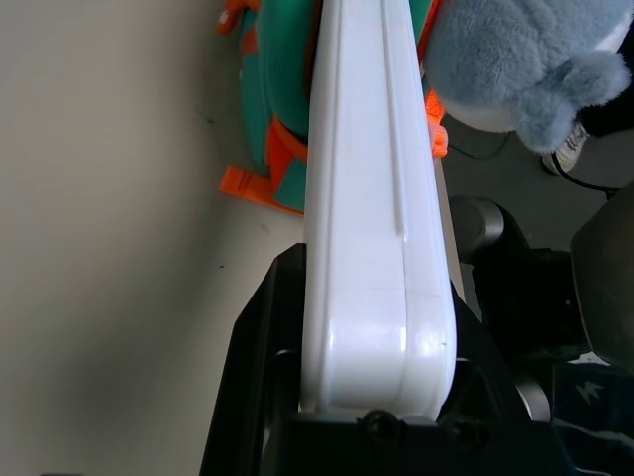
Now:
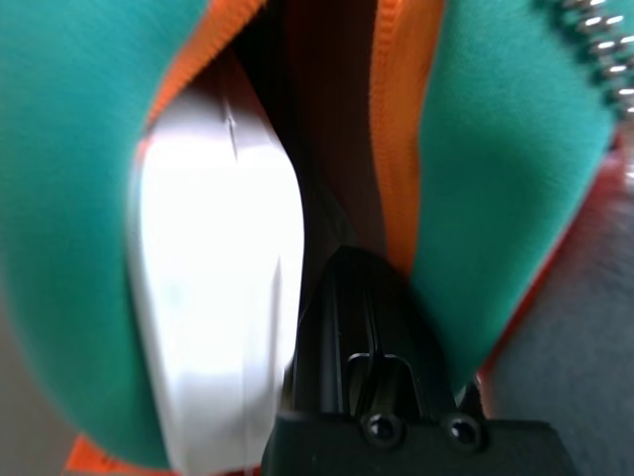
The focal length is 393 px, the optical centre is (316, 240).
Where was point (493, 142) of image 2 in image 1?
out of view
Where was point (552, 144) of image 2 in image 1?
out of view
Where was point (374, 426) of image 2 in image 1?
on the gripper
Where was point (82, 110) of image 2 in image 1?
out of view
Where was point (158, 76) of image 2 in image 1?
out of view
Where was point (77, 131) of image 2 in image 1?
out of view
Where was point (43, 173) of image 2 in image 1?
out of view
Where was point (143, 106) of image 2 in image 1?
out of view
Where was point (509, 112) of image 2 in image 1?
out of view
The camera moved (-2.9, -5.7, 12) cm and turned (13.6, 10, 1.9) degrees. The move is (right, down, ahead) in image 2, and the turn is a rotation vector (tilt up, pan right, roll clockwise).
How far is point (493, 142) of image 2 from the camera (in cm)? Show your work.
In image 1: out of view, so can't triangulate
Depth ~ 7.0 cm
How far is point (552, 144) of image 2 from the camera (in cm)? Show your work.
In image 1: out of view, so can't triangulate
Depth ~ 6.6 cm
